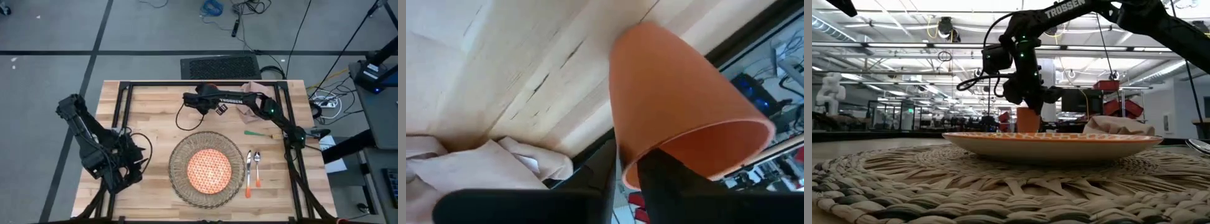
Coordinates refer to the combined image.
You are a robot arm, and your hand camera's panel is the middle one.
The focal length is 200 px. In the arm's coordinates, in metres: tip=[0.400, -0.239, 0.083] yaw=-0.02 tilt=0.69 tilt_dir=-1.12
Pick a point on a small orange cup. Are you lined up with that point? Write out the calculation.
Small orange cup: at (673, 106)
Where the gripper would land, going straight down: (580, 49)
Gap right in the image ≈ 0.019 m
Gap up in the image ≈ 0.029 m (as if seen from straight overhead; perspective puts the point's pixel below the landing spot)
Image right, in the arm's axes = (cos(yaw), sin(yaw)) = (cos(-0.02), sin(-0.02)) = (1.000, -0.020)
Image up, in the arm's axes = (-sin(yaw), cos(yaw)) = (0.020, 1.000)
Move = gap right * image right + gap up * image up = 0.019 * (1.000, -0.020) + 0.029 * (0.020, 1.000) = (0.020, 0.029) m
New position = tip + move = (0.400, -0.239) + (0.020, 0.029) = (0.420, -0.210) m
Length of the move = sqrt(0.020^2 + 0.029^2) = 0.035 m
Lined up (within 0.02 m)? 0.035 >= 0.02, so no
